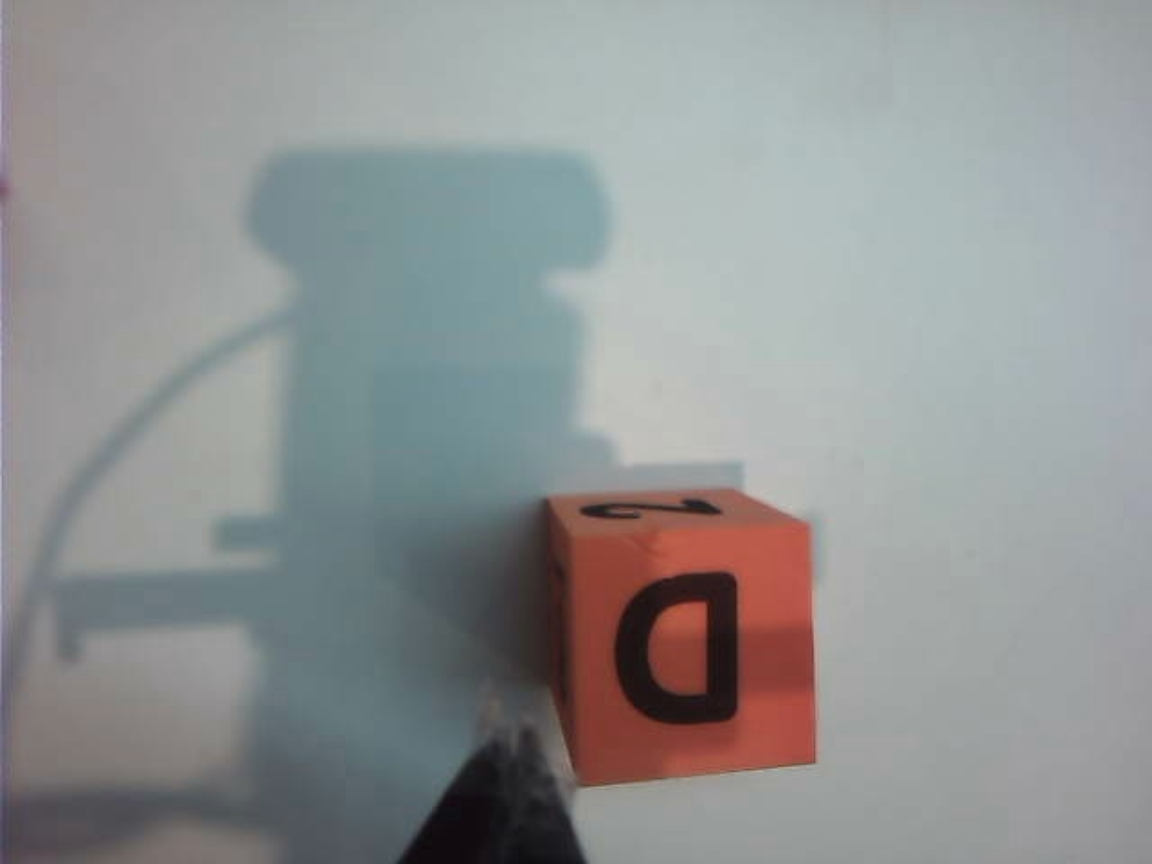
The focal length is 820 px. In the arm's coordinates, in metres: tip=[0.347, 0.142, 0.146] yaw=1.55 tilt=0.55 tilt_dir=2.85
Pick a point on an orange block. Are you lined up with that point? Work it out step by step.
Orange block: at (677, 589)
Spot straight below the gripper: (485, 562)
Gap right in the image: about 0.037 m
Gap up in the image: about 0.004 m
Image right, in the arm's axes = (cos(yaw), sin(yaw)) = (cos(1.55), sin(1.55)) = (0.021, 1.000)
Image up, in the arm's axes = (-sin(yaw), cos(yaw)) = (-1.000, 0.021)
Move = gap right * image right + gap up * image up = 0.037 * (0.021, 1.000) + 0.004 * (-1.000, 0.021) = (-0.003, 0.037) m
Target = tip + move = (0.347, 0.142) + (-0.003, 0.037) = (0.344, 0.179) m
Distance to move = sqrt((-0.003)^2 + 0.037^2) = 0.037 m
Lined up (within 0.02 m)? 0.037 >= 0.02, so no
